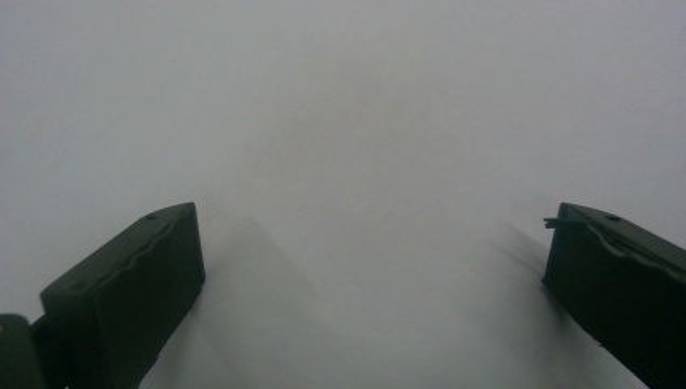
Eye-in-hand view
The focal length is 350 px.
Depth-wise, which is further back, the spot at pixel <358, 67> or the spot at pixel <544, 180>?
spot at pixel <358, 67>

What's the camera depth reading for the spot at pixel <516, 115>? Use m. Just the number.
0.122

Distance of the spot at pixel <358, 67> relative to the spot at pixel <544, 180>? Use m. Just the number.
0.075

In this picture, how far from the camera is the spot at pixel <482, 185>? Use m. Just the number.
0.110

Range to the spot at pixel <314, 111>? Use m. Just the number.
0.123

